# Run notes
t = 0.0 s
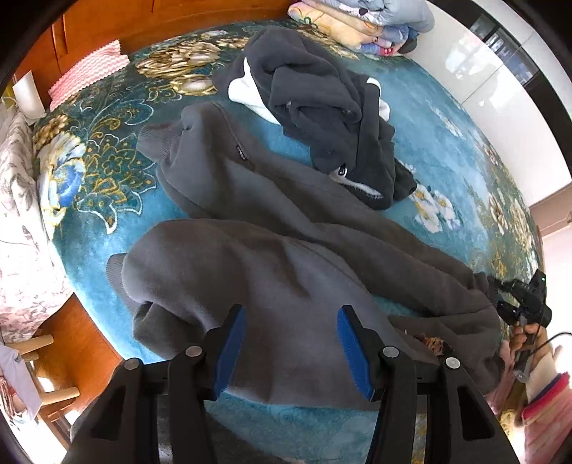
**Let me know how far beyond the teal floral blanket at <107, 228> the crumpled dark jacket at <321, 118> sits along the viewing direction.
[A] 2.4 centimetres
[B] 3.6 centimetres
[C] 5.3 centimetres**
C

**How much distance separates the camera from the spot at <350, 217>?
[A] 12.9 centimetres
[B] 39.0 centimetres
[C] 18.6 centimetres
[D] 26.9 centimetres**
D

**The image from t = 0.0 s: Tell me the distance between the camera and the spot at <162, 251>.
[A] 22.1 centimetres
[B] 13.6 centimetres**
B

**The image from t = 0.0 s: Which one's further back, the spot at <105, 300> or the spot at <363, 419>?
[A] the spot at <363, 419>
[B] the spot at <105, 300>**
A

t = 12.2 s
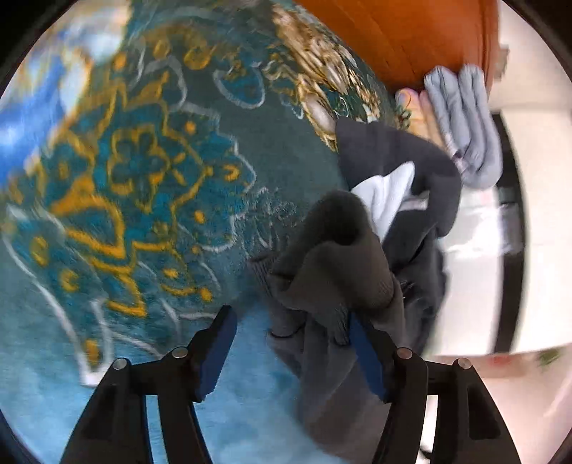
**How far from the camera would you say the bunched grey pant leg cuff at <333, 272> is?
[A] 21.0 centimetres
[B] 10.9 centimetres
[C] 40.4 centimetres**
B

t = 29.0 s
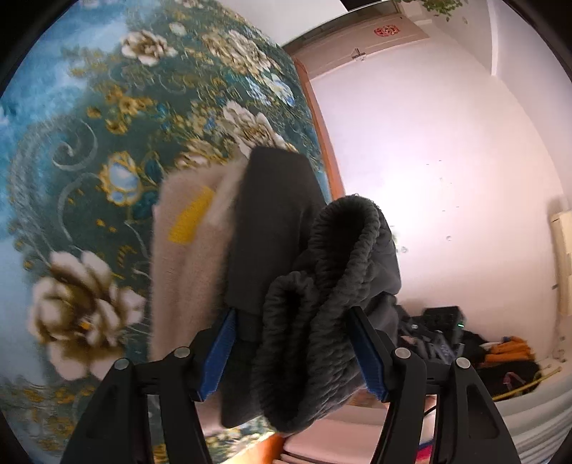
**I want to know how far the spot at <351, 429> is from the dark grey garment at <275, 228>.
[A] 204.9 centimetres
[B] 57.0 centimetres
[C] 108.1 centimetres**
C

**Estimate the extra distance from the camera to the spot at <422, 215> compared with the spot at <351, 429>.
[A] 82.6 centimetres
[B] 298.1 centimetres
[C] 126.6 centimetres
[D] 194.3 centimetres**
A

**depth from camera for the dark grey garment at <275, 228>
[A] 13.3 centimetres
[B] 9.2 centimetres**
A

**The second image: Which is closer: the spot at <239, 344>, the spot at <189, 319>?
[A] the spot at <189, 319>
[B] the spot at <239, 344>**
A

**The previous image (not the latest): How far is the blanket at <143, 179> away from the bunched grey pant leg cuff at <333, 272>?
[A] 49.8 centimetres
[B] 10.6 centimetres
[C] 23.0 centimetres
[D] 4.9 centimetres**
B

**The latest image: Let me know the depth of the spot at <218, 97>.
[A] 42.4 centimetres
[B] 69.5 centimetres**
A

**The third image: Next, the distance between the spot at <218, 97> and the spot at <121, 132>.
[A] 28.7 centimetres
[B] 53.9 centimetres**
A

